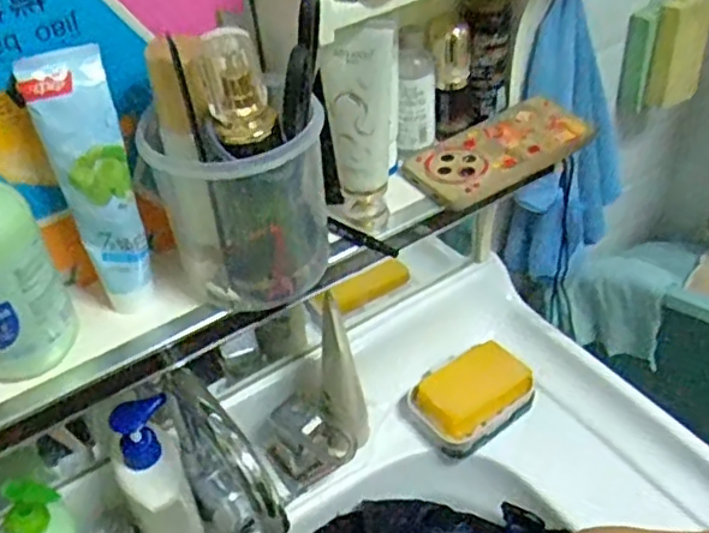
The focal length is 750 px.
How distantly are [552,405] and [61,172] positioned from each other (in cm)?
54.3

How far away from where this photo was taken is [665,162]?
105.0 cm

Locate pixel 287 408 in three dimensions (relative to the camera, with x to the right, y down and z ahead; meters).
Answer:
(-0.064, 0.136, 0.715)

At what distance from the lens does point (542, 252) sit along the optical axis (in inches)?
33.82

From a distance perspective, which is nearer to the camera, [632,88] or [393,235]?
[393,235]

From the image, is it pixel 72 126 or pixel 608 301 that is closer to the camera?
pixel 72 126

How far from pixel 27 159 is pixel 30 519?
0.910 ft

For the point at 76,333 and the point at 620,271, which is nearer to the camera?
the point at 76,333

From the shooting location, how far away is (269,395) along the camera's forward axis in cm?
75.6

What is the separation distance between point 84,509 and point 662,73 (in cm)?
80.8

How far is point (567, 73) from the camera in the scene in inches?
31.39

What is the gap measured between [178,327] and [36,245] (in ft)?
0.388

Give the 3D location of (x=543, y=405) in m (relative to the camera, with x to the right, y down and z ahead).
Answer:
(0.200, 0.146, 0.790)

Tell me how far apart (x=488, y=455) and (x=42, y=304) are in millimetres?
478

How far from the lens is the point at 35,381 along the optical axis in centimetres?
52.5

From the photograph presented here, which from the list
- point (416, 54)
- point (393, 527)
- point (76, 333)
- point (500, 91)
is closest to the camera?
point (76, 333)

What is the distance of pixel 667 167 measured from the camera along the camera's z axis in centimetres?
106.3

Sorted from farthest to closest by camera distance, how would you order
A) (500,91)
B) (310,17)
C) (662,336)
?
1. (662,336)
2. (500,91)
3. (310,17)

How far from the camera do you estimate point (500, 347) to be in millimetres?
824

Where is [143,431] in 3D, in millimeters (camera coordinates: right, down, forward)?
(-169, 133, 601)

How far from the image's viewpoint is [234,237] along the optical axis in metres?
0.518

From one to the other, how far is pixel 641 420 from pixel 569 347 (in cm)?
10.9

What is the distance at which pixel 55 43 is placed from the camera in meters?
0.465
